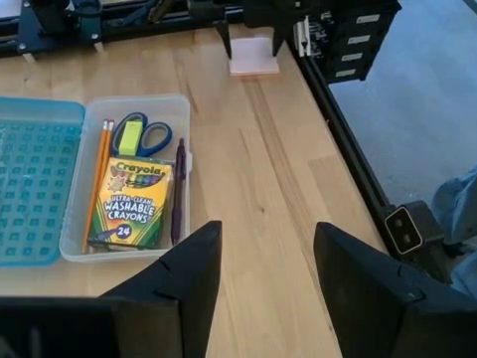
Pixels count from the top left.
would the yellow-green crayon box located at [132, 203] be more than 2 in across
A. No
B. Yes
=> B.
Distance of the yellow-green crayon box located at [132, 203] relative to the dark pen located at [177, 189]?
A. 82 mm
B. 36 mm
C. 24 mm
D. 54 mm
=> D.
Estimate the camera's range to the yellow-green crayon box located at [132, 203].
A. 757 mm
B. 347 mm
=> B.
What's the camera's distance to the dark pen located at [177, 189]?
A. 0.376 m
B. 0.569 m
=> A.
